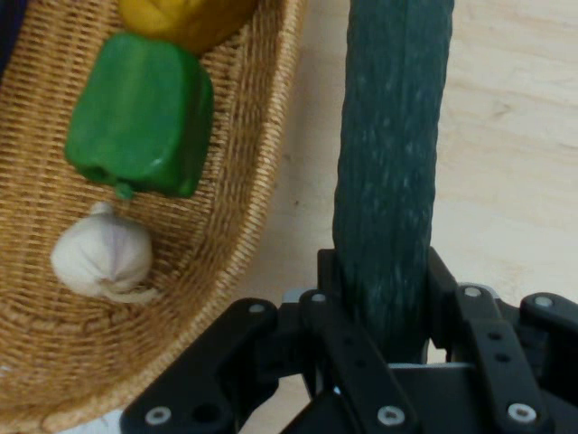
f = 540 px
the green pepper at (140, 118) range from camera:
0.27 m
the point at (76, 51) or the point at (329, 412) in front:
the point at (329, 412)
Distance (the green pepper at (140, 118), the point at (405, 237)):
0.16 m
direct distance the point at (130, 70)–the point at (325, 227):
0.13 m
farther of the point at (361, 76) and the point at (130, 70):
the point at (130, 70)
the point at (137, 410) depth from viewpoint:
0.10 m
